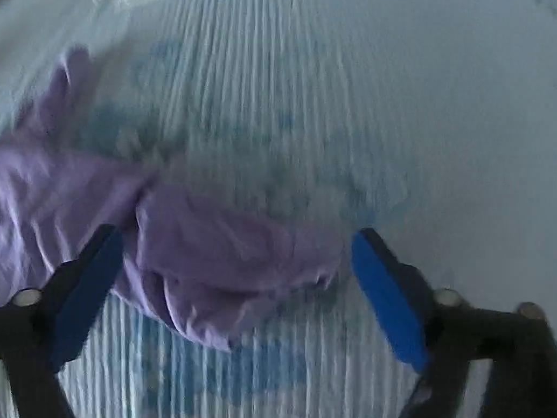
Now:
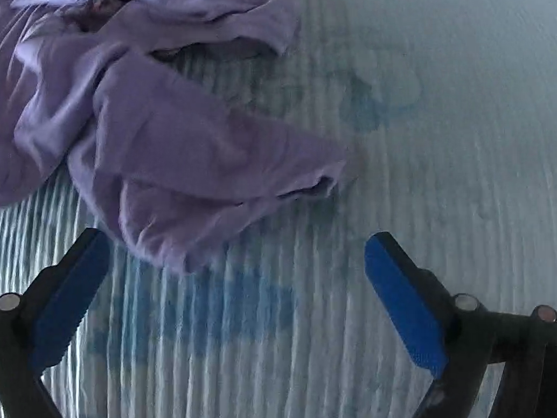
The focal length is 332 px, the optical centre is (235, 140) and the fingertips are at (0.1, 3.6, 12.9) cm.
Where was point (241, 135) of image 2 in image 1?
[259, 238]
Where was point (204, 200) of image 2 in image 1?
[234, 295]
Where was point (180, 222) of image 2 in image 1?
[217, 312]
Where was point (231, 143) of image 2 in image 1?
[252, 250]
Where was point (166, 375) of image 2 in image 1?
out of view
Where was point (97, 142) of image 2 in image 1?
[139, 248]
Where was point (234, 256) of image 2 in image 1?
[259, 334]
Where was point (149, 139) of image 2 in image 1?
[183, 242]
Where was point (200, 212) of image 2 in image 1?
[231, 304]
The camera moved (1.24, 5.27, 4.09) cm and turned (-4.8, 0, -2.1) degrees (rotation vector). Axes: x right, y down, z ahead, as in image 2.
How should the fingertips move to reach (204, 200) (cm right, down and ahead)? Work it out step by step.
Same point in image 1: (234, 295)
Lens distortion: too large to triangulate
Depth by eye ≈ 16.7 cm
Right of the camera = (x - centre x) × depth / focal length = (204 - 235) × 16.7 / 332 = -1.6 cm
Down from the camera = (y - centre y) × depth / focal length = (200 - 140) × 16.7 / 332 = 3.0 cm
From the fingertips = (right, down, depth) - fingertips = (-1.6, 3.0, 16.7) - (0.1, 3.6, 12.9) = (-1.7, -0.6, 3.8) cm
If I closed now, would that point be between the fingertips? no
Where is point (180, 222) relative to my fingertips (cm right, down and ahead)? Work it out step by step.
Same point in image 1: (217, 312)
Lens distortion: too large to triangulate
Depth by eye ≈ 16.2 cm
Right of the camera = (x - centre x) × depth / focal length = (180 - 235) × 16.2 / 332 = -2.7 cm
Down from the camera = (y - centre y) × depth / focal length = (222 - 140) × 16.2 / 332 = 4.0 cm
From the fingertips = (right, down, depth) - fingertips = (-2.7, 4.0, 16.2) - (0.1, 3.6, 12.9) = (-2.8, 0.4, 3.3) cm
If I closed now, would that point be between the fingertips? no
